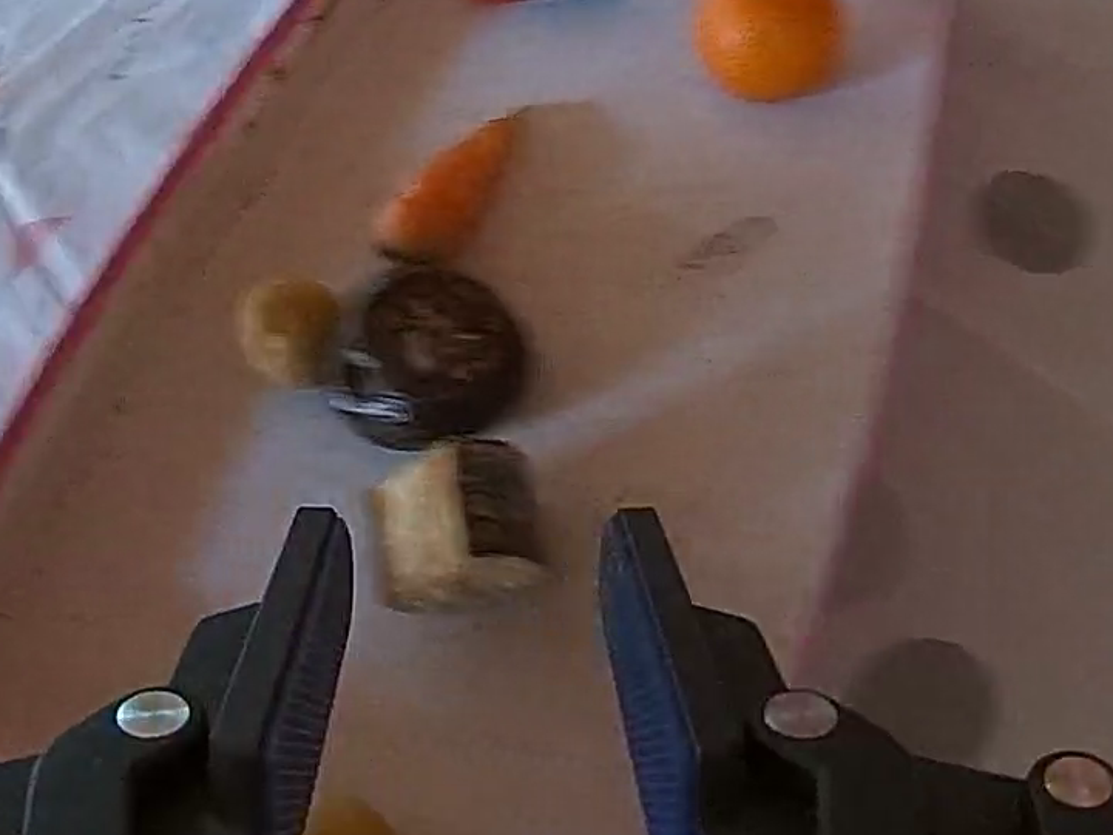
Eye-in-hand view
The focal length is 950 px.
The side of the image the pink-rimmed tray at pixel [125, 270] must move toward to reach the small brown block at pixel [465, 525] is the right.
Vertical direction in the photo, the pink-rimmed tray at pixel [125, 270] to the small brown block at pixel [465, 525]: down.
